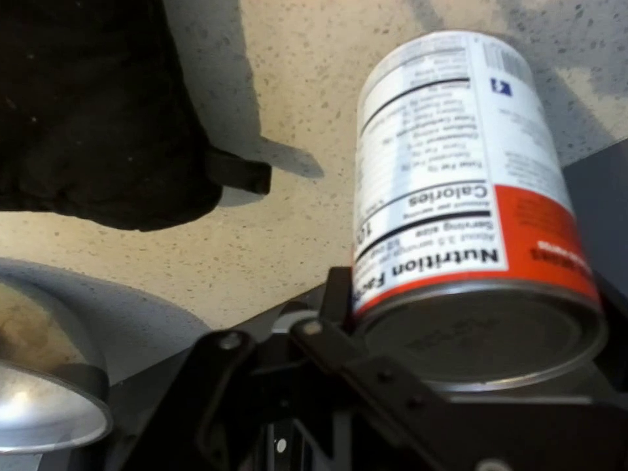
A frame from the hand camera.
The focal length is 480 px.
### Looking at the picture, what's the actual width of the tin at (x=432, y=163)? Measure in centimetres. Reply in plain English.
From the image, the width of the tin at (x=432, y=163) is estimated at 6.7 centimetres.

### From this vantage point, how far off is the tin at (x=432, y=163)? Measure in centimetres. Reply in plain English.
Measured from the camera, the tin at (x=432, y=163) is 13.9 centimetres away.

